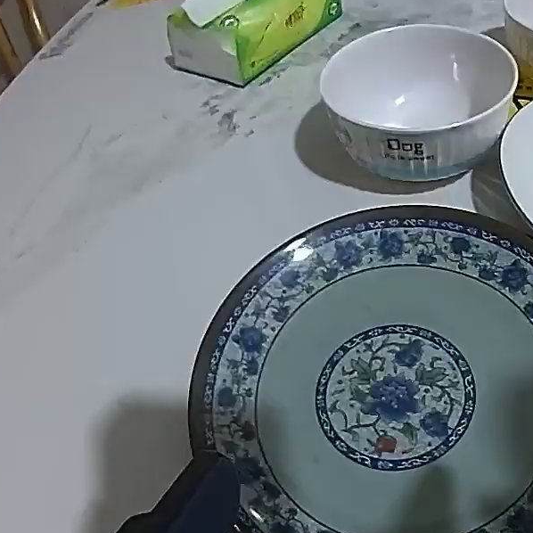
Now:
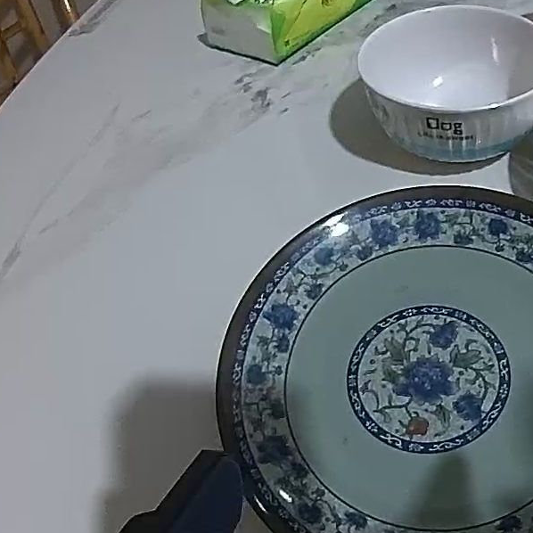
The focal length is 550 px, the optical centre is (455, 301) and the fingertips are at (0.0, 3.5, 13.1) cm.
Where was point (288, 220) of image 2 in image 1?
[253, 244]
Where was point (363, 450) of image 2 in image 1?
[333, 469]
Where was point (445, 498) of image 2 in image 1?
[415, 514]
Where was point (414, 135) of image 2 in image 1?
[376, 157]
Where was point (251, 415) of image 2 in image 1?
[223, 438]
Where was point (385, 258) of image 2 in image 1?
[350, 279]
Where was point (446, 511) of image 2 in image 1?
[417, 526]
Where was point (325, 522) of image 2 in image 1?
out of view
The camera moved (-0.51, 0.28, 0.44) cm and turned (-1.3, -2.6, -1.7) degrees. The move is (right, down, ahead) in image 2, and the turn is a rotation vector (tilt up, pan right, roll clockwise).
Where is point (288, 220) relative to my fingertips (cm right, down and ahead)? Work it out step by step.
Match in image 1: (253, 244)
Lens distortion: too large to triangulate
Depth by eye ≈ 30.6 cm
Right of the camera ≈ -9.7 cm
Down from the camera ≈ -4.7 cm
Offset = (right, down, depth) - fingertips = (-9.7, -4.7, 30.6) - (0.0, 3.5, 13.1) = (-9.7, -8.2, 17.5) cm
Would the fingertips close on that exact spot? no
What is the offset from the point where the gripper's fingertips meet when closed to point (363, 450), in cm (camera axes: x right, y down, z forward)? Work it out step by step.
Match in image 1: (333, 469)
Lens distortion: small
With the camera's turn undone = (333, 469) rotated by (1.3, 2.6, 1.7) degrees = (355, 451)
Parallax in x = 355 - 363 = -8 px, too small to triangulate
Depth by eye ≈ 22.8 cm
Right of the camera ≈ -4.0 cm
Down from the camera ≈ 6.4 cm
Offset = (right, down, depth) - fingertips = (-4.0, 6.4, 22.8) - (0.0, 3.5, 13.1) = (-4.0, 2.9, 9.7) cm
Would the fingertips close on that exact spot? no
